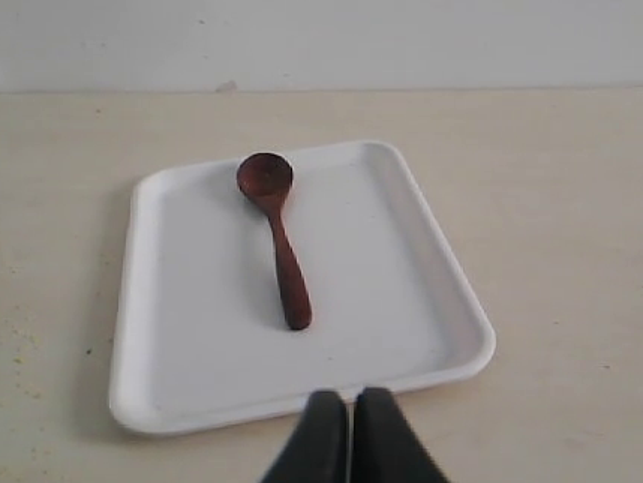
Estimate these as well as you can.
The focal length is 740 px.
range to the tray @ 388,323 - 0.402 m
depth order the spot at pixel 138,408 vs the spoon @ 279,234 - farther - the spoon @ 279,234
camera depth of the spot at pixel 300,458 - 0.092 m
